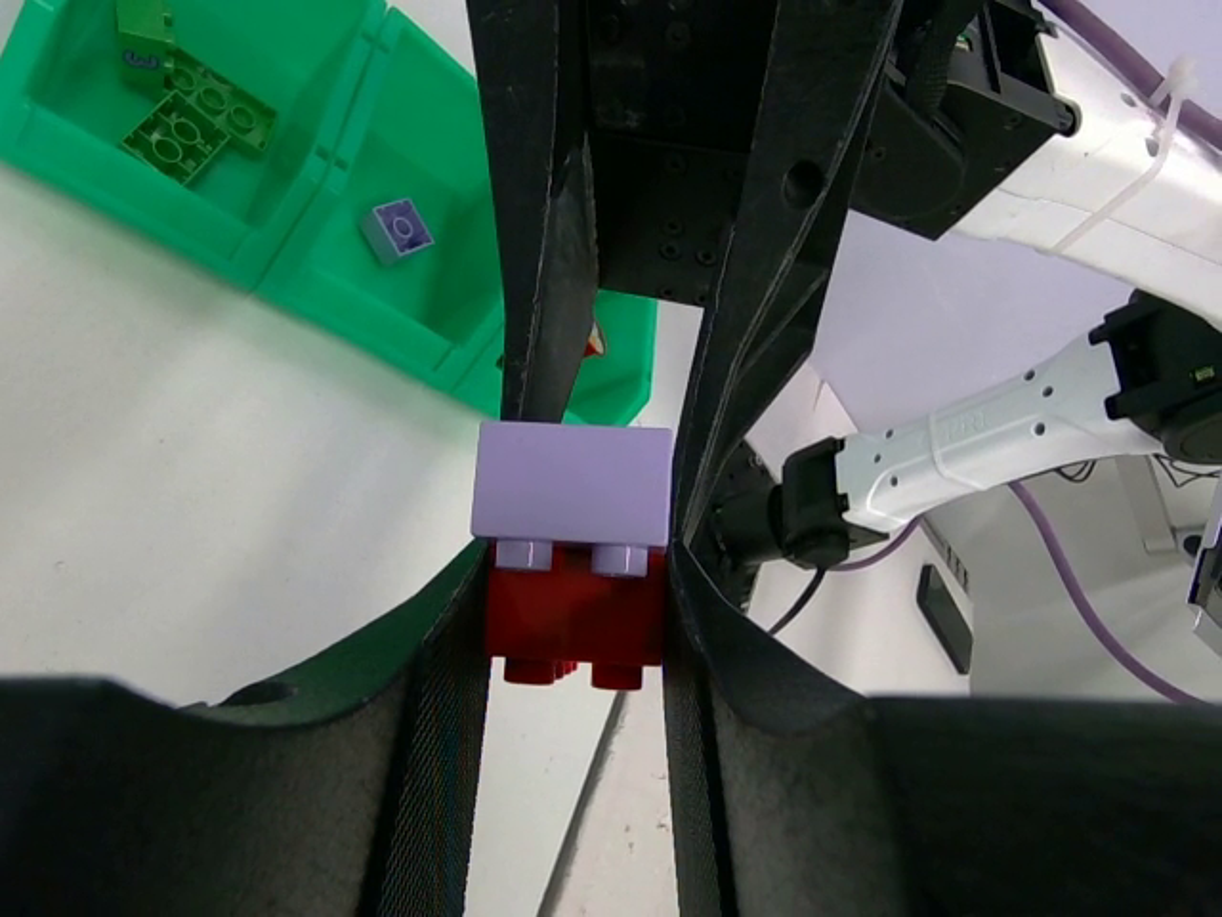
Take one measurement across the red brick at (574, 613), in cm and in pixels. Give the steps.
True span ≈ 1.9 cm
Edge pixels: (573, 670), (577, 555)
Span in pixels = √((577 − 573)² + (670 − 555)²) = 115 px
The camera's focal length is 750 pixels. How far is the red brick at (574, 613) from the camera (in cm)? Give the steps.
Distance = focal length × true span ÷ span in pixels = 750 × 1.9 ÷ 115 = 12.4 cm
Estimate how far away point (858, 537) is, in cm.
54.9
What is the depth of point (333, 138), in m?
0.367
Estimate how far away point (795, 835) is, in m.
0.051
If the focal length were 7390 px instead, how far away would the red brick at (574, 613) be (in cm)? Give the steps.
Distance = focal length × true span ÷ span in pixels = 7390 × 1.9 ÷ 115 = 122.1 cm
